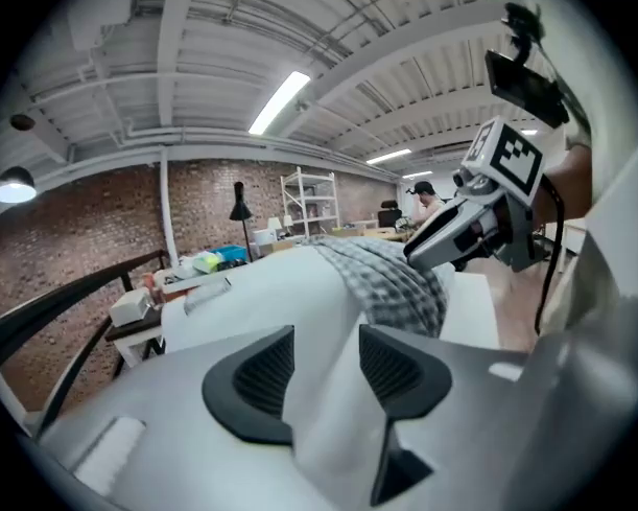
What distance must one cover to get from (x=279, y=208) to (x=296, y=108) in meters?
1.903

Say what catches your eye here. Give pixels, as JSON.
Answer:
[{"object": "strip light", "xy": [278, 102]}]

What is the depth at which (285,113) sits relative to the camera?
206.2 cm

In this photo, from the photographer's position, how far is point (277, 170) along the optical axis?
2.993m

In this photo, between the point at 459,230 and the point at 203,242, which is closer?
the point at 459,230

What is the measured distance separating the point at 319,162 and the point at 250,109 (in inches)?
84.74

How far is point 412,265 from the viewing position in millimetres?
173

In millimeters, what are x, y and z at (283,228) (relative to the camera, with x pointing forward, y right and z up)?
(3165, -726, 555)

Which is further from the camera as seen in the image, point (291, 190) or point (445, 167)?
point (445, 167)

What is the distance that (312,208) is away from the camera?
371.5 centimetres

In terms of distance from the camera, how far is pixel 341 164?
13.792 feet

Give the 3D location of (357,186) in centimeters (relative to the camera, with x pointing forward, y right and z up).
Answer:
(483.2, 126.2, 225.7)

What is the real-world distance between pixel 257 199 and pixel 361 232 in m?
2.287

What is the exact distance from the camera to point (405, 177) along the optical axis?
5035 millimetres

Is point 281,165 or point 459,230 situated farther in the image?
point 281,165

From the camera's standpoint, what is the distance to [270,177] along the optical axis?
115.31 inches

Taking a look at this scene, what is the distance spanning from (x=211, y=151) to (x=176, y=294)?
2775 millimetres

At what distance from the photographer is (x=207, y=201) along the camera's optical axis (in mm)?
2222
